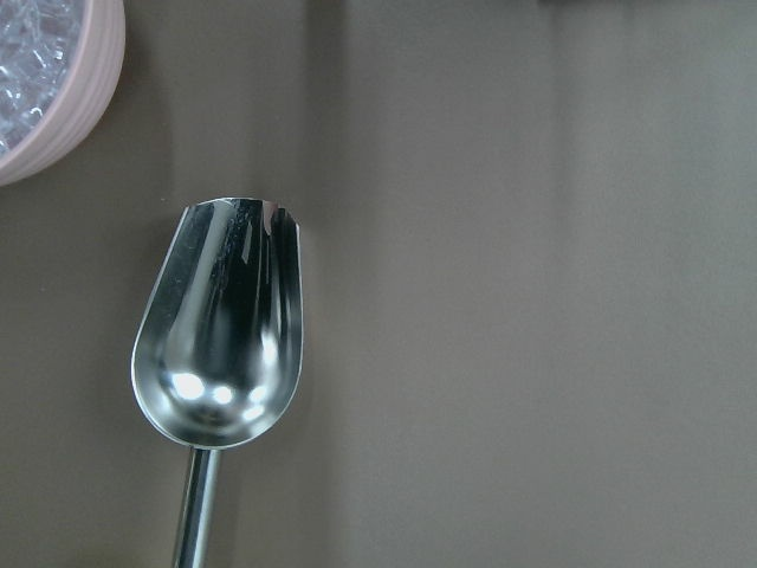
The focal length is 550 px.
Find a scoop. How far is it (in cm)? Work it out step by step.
Position in the image: (219, 331)
Edges: (131, 382), (297, 382)
Apparent size = 297 − 131 = 166 px
Real size ≈ 9.6 cm
Depth = focal length × real size / apparent size = 550 × 9.6 / 166 = 31.8 cm
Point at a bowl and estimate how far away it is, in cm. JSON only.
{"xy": [101, 71], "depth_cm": 27.6}
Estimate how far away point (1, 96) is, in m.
0.289
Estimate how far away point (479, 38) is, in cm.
33.5
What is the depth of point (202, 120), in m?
0.346
